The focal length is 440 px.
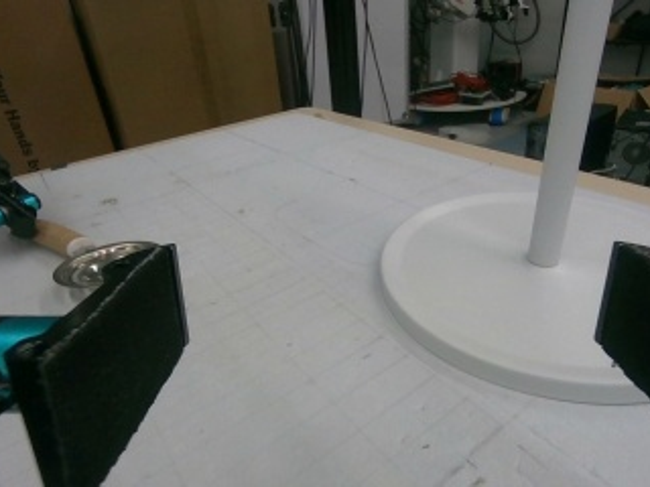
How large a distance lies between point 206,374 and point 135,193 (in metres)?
0.310

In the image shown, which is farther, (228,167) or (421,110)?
(421,110)

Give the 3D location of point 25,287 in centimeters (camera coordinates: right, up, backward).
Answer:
(-21.9, -3.2, -33.1)

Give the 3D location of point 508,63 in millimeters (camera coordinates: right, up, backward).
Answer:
(1312, 1283, -3084)

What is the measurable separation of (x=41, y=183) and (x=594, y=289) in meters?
0.584

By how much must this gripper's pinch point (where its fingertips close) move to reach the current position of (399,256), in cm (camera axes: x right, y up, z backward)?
(3.6, -0.2, -17.9)

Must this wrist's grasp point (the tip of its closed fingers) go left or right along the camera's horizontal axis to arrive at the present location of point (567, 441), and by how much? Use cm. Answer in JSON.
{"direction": "right", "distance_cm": 8.5}

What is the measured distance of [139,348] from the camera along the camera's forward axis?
7.5 cm

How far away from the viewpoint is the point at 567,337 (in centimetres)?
21.1

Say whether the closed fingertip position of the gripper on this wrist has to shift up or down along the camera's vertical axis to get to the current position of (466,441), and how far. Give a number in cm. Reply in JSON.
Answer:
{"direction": "down", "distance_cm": 7.6}

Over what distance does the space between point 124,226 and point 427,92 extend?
2.935 m

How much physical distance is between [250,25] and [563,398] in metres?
1.877

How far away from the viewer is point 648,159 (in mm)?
1438

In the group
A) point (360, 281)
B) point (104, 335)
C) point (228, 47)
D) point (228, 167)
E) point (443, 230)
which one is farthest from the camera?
point (228, 47)

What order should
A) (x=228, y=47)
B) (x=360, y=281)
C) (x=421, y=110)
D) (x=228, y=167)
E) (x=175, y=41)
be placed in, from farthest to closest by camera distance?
(x=421, y=110), (x=228, y=47), (x=175, y=41), (x=228, y=167), (x=360, y=281)

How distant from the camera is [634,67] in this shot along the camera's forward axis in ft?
8.427

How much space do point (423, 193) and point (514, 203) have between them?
86mm

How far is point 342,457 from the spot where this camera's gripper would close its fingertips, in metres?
0.107

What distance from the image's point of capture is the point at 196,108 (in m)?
1.749

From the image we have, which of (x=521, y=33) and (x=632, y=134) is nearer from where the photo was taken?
(x=632, y=134)

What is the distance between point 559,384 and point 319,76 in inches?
69.91

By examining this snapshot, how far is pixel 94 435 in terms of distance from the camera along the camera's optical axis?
0.063m

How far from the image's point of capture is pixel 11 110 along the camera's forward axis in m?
1.452

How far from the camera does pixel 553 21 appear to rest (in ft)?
9.741

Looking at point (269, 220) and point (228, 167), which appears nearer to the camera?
point (269, 220)

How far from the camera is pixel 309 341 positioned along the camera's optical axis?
244 millimetres

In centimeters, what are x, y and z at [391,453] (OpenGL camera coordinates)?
(2.7, -8.6, -18.0)
